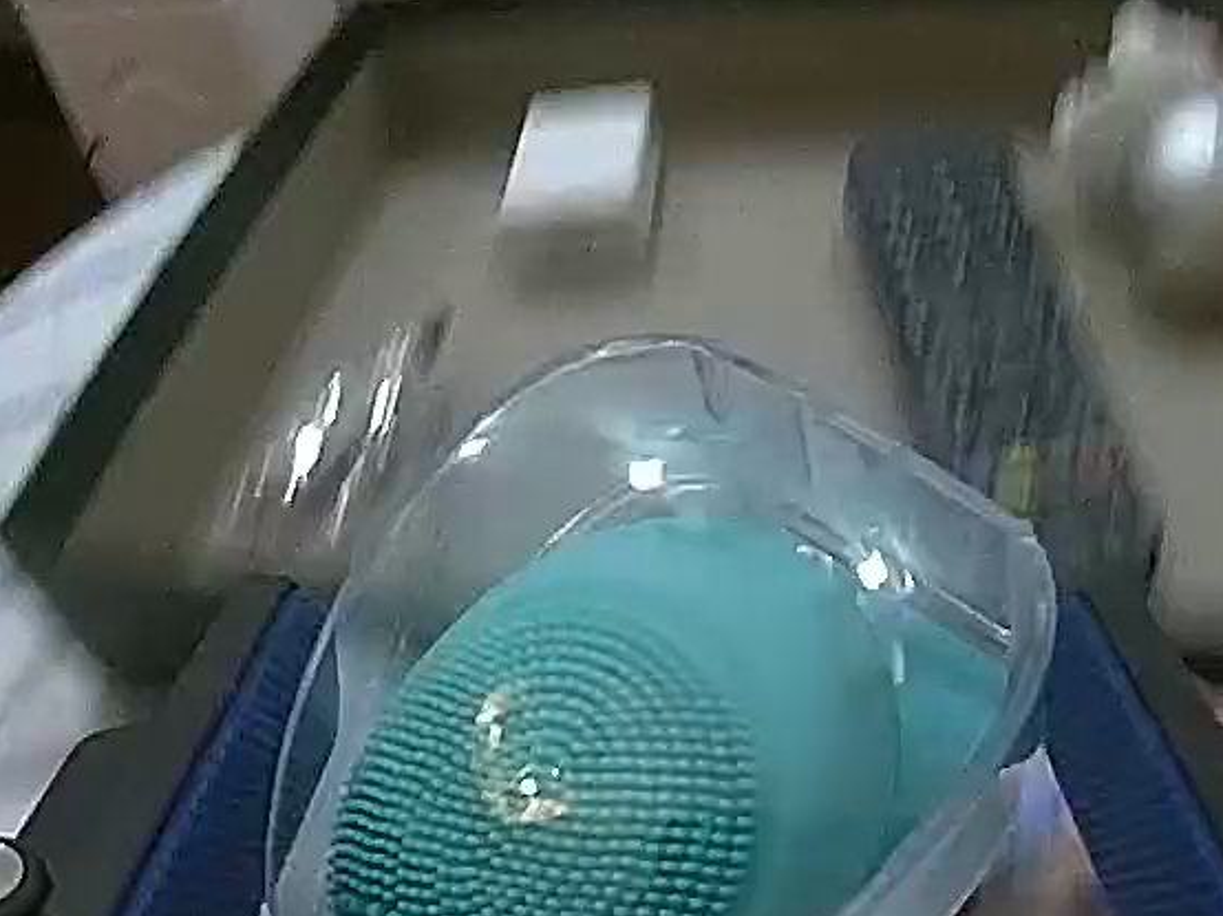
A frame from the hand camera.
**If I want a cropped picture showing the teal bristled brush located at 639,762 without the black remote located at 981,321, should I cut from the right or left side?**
right

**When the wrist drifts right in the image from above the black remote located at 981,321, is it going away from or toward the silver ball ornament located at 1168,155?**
toward

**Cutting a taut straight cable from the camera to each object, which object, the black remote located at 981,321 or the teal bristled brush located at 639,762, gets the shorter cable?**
the teal bristled brush

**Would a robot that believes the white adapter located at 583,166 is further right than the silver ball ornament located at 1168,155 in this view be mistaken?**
yes

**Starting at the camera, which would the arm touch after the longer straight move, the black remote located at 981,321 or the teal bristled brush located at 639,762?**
the black remote

